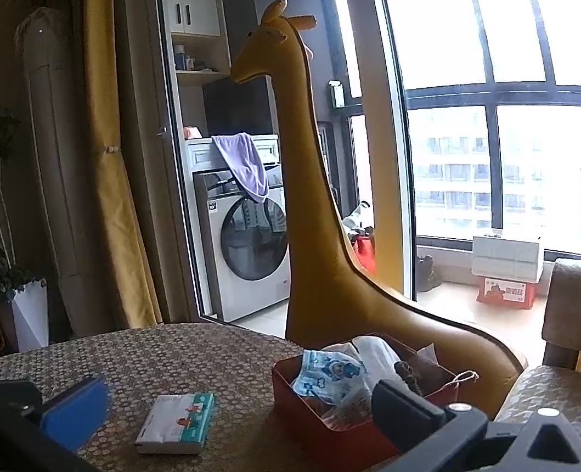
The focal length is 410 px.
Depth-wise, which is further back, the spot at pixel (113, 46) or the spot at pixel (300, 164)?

the spot at pixel (113, 46)

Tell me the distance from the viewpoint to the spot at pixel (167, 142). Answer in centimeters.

~175 centimeters

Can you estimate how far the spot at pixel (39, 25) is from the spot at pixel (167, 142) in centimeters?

~95 centimeters

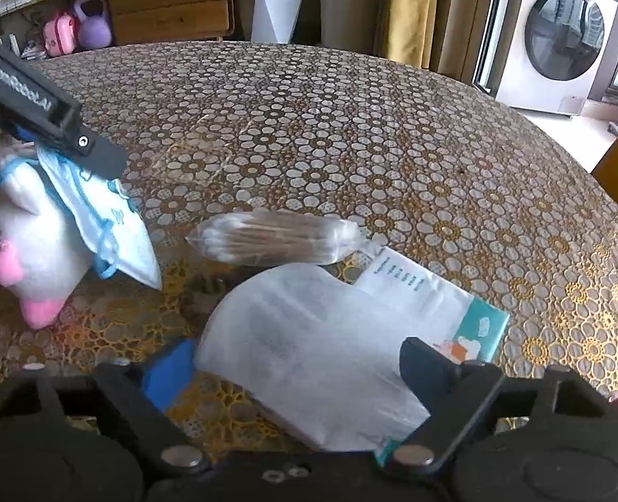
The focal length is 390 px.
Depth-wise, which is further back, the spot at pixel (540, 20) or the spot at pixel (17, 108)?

the spot at pixel (540, 20)

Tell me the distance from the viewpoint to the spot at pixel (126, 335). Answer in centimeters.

~20 centimeters

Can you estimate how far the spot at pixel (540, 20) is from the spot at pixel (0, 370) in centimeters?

~182 centimeters

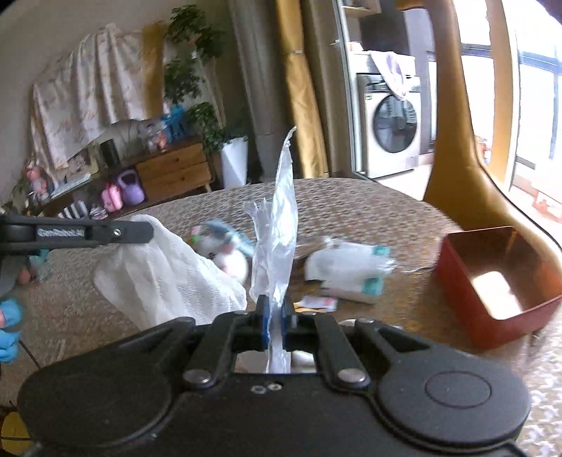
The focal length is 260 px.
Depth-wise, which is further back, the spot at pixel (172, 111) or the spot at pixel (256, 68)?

the spot at pixel (172, 111)

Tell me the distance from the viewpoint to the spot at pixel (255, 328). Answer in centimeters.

~9 centimeters

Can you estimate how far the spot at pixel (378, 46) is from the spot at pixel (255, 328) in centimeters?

~259 centimeters

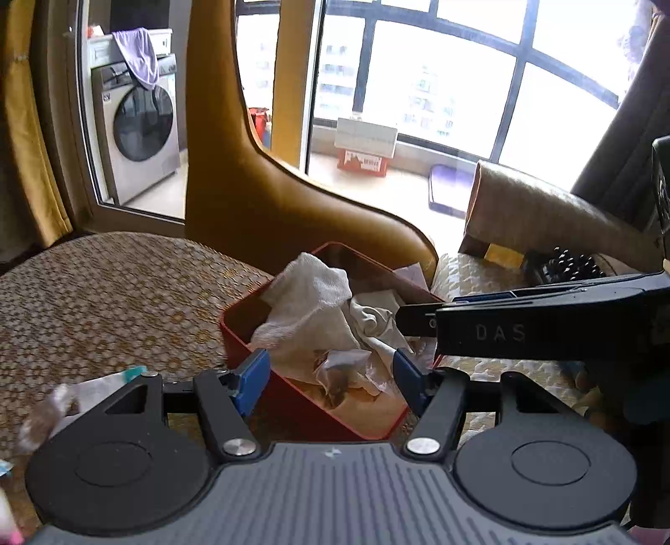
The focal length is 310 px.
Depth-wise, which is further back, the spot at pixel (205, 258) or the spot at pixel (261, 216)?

the spot at pixel (261, 216)

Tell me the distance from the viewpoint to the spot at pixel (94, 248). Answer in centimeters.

~41 centimeters

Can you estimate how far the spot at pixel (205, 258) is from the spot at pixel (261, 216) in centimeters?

~25 centimeters

